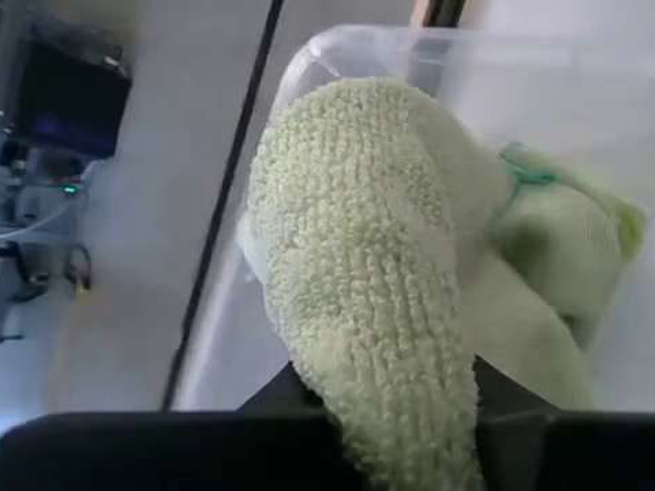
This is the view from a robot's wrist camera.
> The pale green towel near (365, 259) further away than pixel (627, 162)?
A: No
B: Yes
A
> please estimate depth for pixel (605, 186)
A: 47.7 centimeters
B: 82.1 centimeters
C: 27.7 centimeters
C
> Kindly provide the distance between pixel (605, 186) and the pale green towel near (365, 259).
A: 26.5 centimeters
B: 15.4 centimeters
A
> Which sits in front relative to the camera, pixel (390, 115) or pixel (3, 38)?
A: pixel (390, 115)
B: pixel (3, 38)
A
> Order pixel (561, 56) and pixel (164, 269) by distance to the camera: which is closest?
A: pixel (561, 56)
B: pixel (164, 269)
A
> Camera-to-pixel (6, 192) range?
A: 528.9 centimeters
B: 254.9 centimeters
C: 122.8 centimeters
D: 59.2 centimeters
B
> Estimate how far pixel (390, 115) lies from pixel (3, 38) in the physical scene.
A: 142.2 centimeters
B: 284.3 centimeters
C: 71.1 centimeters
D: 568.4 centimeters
B
